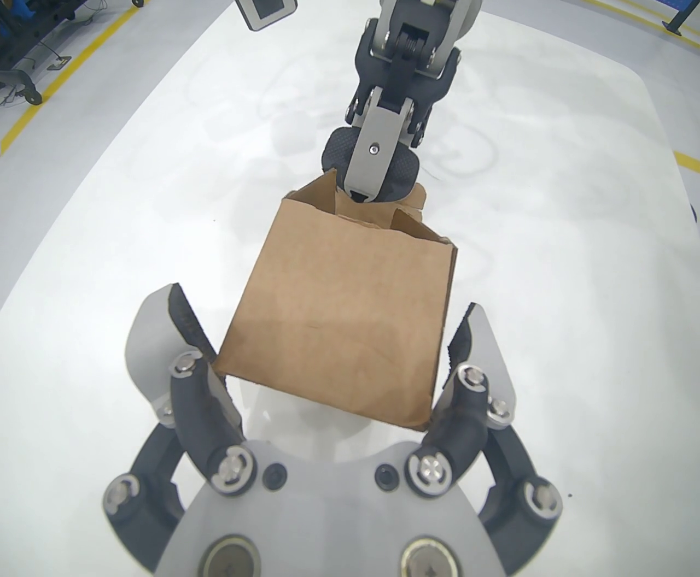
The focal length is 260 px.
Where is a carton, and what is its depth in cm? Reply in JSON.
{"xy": [351, 272], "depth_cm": 10.3}
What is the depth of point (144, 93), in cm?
114.4
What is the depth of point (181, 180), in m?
0.22
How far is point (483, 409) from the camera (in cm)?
7.2
